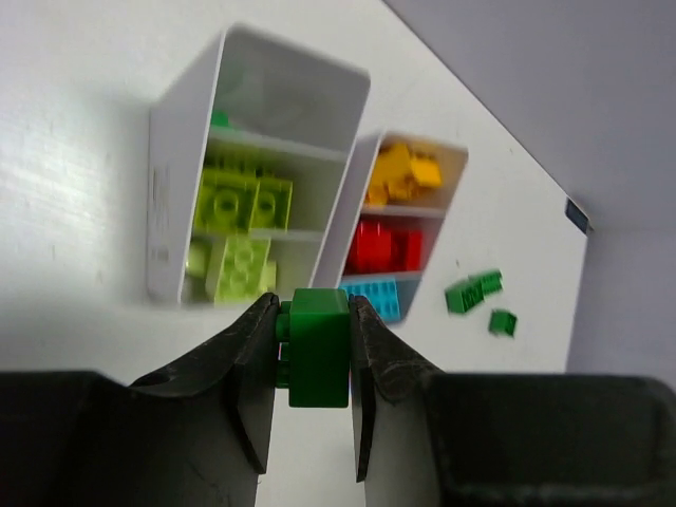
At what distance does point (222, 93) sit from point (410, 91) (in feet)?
0.88

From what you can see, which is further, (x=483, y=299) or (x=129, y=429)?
(x=483, y=299)

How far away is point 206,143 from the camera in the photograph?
20.9 centimetres

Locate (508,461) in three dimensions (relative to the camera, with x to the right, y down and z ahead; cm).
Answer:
(1.3, 1.5, 3.0)

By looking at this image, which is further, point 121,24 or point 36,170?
point 121,24

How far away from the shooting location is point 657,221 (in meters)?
0.74

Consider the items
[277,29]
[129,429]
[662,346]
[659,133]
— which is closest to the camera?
[129,429]

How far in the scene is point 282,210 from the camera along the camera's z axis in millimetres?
265

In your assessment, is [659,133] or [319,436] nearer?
[319,436]

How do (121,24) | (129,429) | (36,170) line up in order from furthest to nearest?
(121,24) > (36,170) > (129,429)

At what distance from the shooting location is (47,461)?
0.102 ft

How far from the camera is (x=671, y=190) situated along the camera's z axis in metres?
0.63

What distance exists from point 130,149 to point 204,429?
280 millimetres

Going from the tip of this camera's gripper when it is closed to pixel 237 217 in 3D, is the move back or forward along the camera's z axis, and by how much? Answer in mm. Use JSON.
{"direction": "forward", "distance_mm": 86}

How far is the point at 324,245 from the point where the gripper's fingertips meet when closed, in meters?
0.15

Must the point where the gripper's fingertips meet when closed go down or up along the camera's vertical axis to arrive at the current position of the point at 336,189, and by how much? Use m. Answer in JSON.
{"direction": "up", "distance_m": 0.061}

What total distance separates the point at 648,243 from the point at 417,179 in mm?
707

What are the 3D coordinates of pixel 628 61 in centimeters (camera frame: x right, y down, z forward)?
(30.9, -20.2, 42.4)

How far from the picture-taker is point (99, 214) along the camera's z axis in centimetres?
27.9

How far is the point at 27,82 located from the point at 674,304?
3.048 feet

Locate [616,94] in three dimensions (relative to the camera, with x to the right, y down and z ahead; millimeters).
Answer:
(329, -187, 471)

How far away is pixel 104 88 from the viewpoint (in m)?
0.28

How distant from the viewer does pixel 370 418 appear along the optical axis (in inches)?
2.47

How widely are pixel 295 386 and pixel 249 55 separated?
0.581ft

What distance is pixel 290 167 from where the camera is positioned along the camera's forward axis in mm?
278

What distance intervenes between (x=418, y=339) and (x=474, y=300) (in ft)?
0.31

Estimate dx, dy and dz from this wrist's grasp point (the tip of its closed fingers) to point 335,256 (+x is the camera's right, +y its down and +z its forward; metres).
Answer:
(0.009, -0.018, 0.139)
